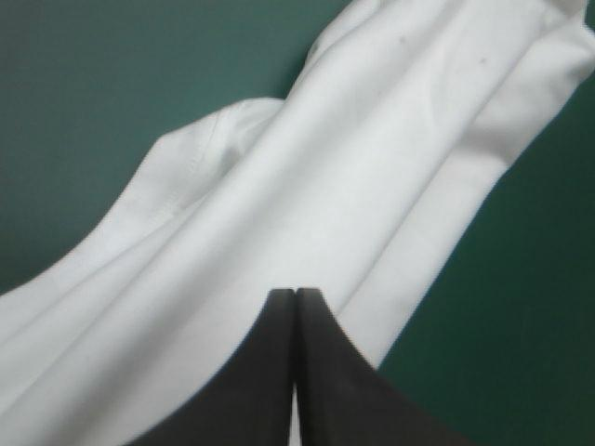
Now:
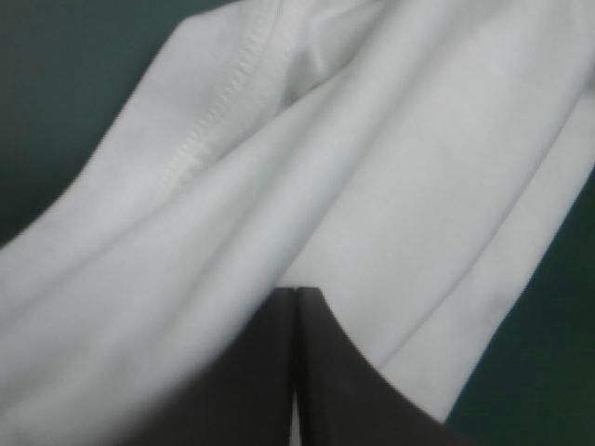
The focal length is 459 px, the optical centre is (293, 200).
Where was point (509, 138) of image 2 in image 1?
[387, 192]
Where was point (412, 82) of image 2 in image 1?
[308, 161]
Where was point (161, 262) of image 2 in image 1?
[145, 279]
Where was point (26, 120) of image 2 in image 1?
[69, 202]
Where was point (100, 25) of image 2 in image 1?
[112, 146]
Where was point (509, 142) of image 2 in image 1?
[386, 195]
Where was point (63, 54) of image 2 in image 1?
[90, 164]
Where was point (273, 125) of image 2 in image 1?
[214, 194]
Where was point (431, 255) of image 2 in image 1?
[333, 273]
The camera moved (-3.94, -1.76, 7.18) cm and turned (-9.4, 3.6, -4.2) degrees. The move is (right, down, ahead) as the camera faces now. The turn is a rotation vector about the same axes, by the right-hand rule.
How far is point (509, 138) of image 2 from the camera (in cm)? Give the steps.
In image 1: (387, 192)
Lens distortion: small
With the camera's turn undone = (387, 192) rotated by (9.4, -3.6, 4.2) degrees = (362, 122)
Disparity in x = 362 - 509 = -147 px
Pixels from centre = 362 - 293 = 69 px
Depth = (focal length * move right - pixels from centre * move ahead) / disparity = (459 * (-3.94) - 69 * 7.18) / (-147) = (-1808.46 - 495.42) / (-147) = -2303.88 / (-147) = 15.7 cm
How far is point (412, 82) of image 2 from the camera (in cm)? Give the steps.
In image 1: (308, 161)
Lens distortion: small
With the camera's turn undone = (308, 161) rotated by (9.4, -3.6, 4.2) degrees = (285, 84)
Disparity in x = 285 - 412 = -127 px
Pixels from centre = 285 - 293 = -8 px
Depth = (focal length * move right - pixels from centre * move ahead) / disparity = (459 * (-3.94) - (-8) * 7.18) / (-127) = (-1808.46 - (-57.44)) / (-127) = -1751.02 / (-127) = 13.8 cm
